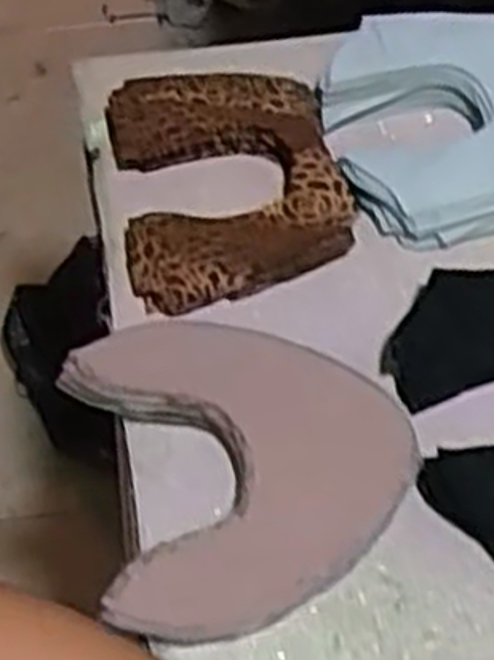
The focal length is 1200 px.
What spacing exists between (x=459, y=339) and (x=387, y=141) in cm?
15.7

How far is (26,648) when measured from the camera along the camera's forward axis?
1.275 feet

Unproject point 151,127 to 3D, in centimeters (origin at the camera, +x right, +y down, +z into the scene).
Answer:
(-6.0, -12.8, 74.8)

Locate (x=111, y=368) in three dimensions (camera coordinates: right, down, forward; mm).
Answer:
(-75, 21, 661)

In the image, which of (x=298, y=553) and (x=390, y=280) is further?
(x=390, y=280)

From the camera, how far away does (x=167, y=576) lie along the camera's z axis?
603 millimetres

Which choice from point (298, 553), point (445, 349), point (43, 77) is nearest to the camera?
point (298, 553)

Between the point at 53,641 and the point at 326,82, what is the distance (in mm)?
468

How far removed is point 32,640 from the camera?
39.1 centimetres

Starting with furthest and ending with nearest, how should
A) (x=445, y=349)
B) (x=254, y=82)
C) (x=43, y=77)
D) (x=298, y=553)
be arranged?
(x=43, y=77) → (x=254, y=82) → (x=445, y=349) → (x=298, y=553)

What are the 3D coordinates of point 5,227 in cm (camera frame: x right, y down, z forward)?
(-34.2, -14.4, 166.9)

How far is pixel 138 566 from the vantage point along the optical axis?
0.60 metres

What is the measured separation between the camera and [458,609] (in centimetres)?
62.3

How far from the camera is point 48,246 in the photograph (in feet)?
5.35

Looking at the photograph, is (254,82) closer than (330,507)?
No

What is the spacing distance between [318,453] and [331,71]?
26.2 centimetres

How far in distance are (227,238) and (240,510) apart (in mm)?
171

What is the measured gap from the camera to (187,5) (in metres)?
1.88

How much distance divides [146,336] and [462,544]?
201 mm

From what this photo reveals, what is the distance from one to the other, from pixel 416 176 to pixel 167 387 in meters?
0.20

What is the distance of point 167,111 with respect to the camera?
0.76 metres

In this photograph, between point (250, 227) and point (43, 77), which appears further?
point (43, 77)

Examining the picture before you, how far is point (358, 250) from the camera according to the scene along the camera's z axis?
734mm
